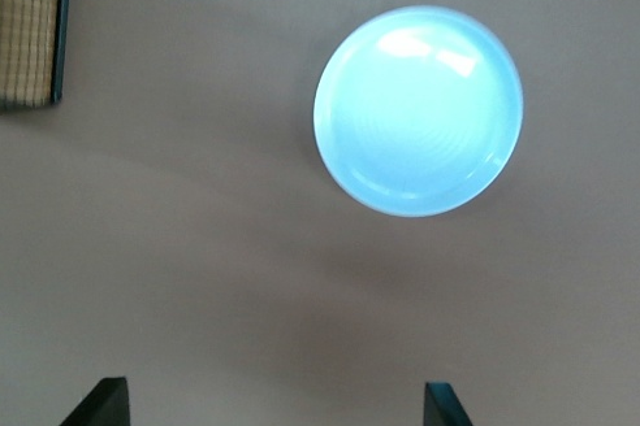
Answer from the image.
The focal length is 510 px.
How far must I translate sideways so my jaws align with the pale blue round plate @ x=419, y=99? I need it in cm.
right: 11.0
Does the robot need to move its hand up or down, as its camera sees things, to point at the pale blue round plate @ x=419, y=99?
up
If the gripper moves 69 cm in the direction it points, is it still short of the pale blue round plate @ x=419, y=99, or not? Answer yes or no.
no
